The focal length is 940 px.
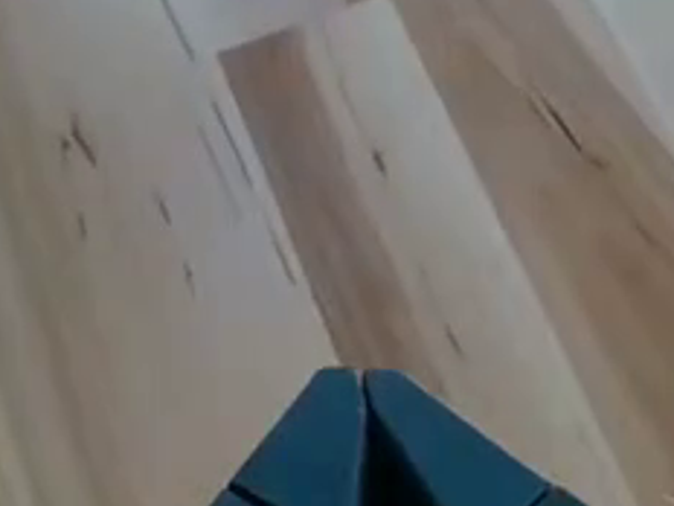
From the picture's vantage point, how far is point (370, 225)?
208 millimetres

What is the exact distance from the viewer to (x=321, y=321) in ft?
0.660

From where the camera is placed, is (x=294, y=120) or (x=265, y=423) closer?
(x=265, y=423)

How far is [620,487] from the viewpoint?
189mm

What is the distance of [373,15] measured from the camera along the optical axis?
0.226m

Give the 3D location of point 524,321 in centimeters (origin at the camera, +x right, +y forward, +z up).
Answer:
(3.9, 20.1, -1.4)

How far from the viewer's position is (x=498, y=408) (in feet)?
0.638

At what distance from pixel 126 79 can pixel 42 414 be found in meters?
0.081

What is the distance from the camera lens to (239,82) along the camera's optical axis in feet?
0.725

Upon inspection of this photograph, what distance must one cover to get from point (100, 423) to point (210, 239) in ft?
0.151

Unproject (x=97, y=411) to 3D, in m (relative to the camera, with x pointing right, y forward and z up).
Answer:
(-0.050, 0.195, -0.033)

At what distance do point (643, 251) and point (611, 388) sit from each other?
0.102 feet

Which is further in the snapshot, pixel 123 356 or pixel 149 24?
pixel 149 24

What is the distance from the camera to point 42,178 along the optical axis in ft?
0.700

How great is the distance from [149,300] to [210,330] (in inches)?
0.60

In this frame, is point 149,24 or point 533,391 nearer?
point 533,391

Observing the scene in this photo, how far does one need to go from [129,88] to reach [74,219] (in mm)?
35

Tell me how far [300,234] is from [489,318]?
44mm

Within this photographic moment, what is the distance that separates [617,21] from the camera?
0.224 meters

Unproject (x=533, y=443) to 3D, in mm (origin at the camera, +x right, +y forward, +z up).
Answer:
(39, 192, -38)

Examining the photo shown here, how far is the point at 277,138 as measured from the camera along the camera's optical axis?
216 mm
